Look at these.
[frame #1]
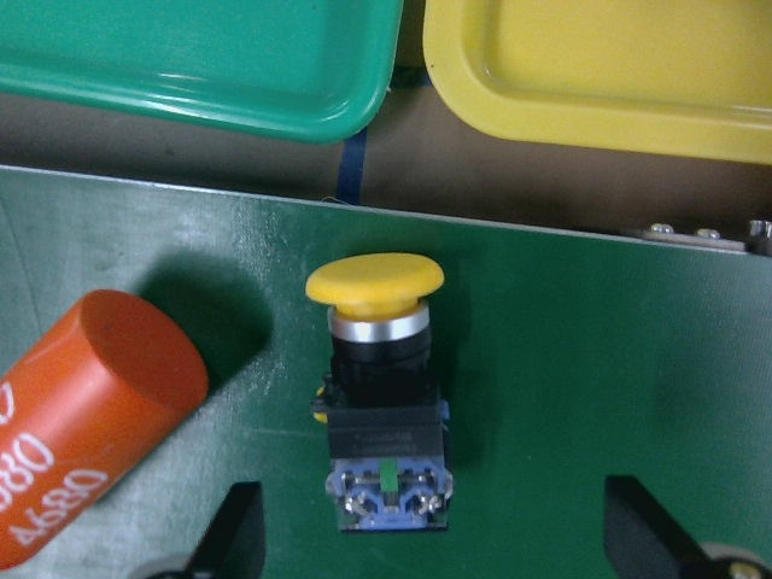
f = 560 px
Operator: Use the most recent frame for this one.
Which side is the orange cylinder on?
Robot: left
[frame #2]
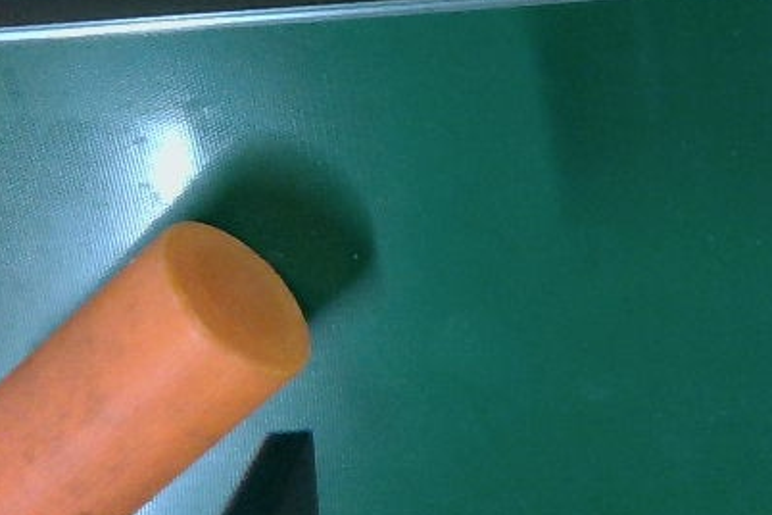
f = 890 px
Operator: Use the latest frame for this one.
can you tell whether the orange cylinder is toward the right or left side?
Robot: left
